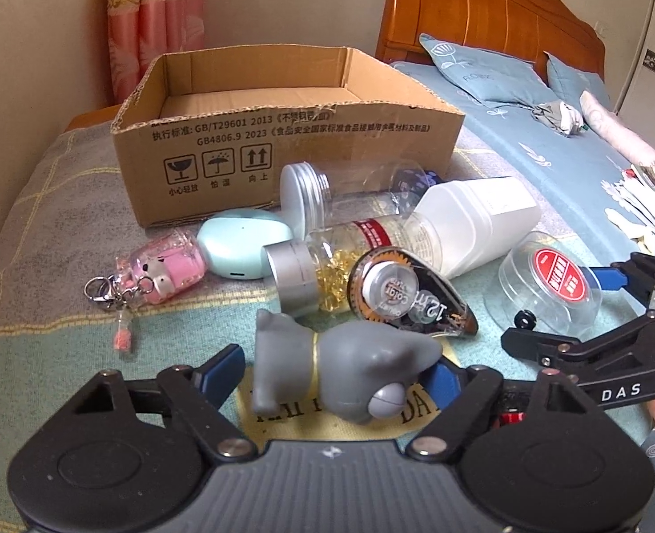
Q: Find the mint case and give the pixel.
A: (x=242, y=248)
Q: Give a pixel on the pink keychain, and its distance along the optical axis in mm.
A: (x=166, y=270), 159 millimeters
